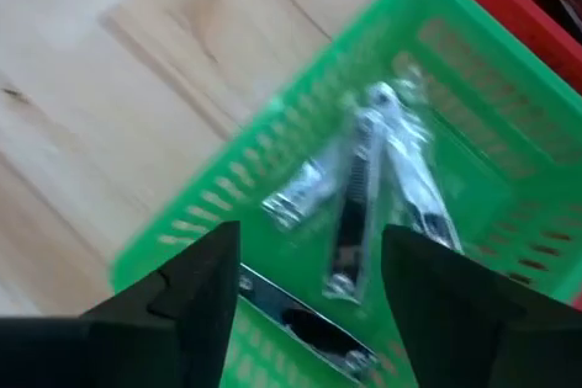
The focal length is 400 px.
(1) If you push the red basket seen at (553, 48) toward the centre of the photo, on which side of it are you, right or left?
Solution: right
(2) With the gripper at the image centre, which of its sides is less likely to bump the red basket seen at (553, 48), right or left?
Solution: left
